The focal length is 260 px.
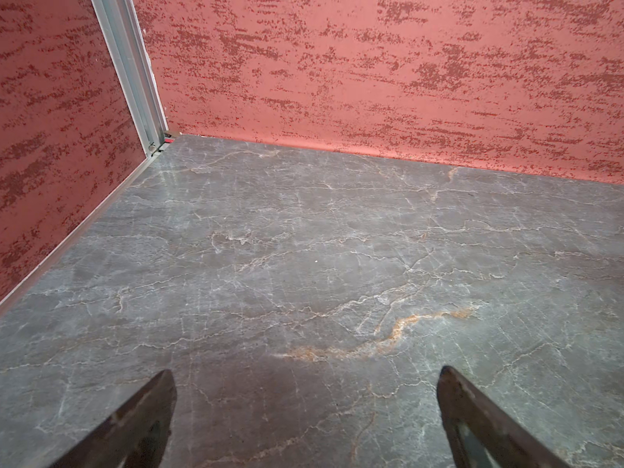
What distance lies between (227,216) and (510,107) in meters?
0.417

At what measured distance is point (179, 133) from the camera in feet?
1.448

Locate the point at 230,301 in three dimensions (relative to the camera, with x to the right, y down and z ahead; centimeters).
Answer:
(-6.9, 5.3, 22.0)

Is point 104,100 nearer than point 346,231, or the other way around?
point 346,231

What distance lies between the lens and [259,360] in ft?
0.622

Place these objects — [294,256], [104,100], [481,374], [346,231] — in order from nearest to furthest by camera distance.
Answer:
[481,374] → [294,256] → [346,231] → [104,100]

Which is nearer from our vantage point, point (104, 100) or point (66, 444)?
point (66, 444)

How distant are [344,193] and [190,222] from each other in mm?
186

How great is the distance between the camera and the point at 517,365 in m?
0.203

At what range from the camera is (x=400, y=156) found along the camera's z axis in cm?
44.9

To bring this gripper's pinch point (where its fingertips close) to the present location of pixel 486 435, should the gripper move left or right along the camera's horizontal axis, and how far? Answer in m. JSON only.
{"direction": "right", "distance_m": 0.049}

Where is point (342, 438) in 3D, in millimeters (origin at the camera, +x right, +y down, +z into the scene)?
(19, 117, 163)

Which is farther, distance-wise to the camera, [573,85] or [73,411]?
[573,85]

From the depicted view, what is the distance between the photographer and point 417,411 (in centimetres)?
17.6

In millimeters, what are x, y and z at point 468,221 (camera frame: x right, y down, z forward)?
(187, -14, 321)

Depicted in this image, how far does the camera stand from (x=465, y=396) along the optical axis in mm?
81

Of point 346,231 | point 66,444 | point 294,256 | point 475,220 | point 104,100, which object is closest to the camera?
point 66,444

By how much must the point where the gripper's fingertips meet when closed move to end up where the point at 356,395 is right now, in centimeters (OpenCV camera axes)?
(3.3, 5.2, 8.5)

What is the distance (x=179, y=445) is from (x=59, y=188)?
12.24 inches

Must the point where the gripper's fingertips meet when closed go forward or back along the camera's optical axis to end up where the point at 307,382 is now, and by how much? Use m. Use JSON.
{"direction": "forward", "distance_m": 0.088}

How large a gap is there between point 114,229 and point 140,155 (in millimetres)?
221

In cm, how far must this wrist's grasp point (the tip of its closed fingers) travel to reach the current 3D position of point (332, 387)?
10.1

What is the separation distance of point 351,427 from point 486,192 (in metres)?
0.337

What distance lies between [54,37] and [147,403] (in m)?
0.388

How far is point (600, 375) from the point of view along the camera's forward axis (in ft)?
0.669

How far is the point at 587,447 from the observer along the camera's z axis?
0.171 metres

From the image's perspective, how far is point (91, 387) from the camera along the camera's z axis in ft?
0.553
